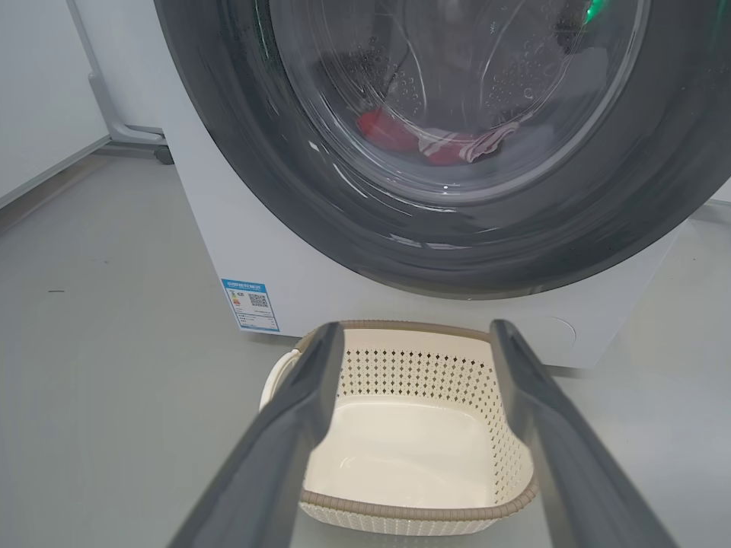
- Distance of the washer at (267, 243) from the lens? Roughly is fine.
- About 50 cm.
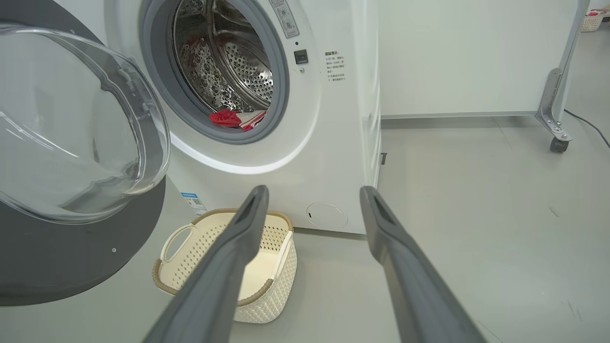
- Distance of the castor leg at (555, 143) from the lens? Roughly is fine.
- About 72 cm.
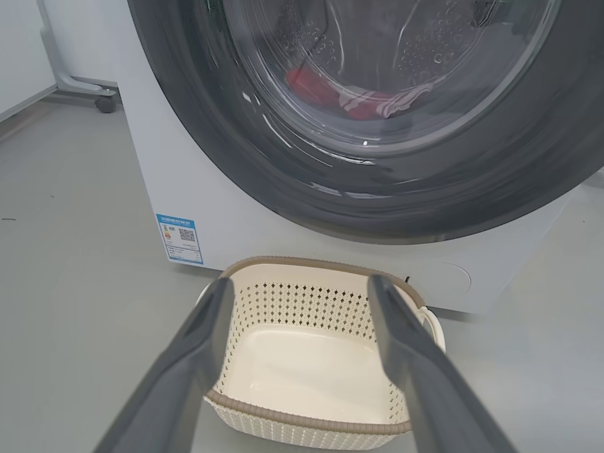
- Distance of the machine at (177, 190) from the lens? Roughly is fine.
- About 52 cm.
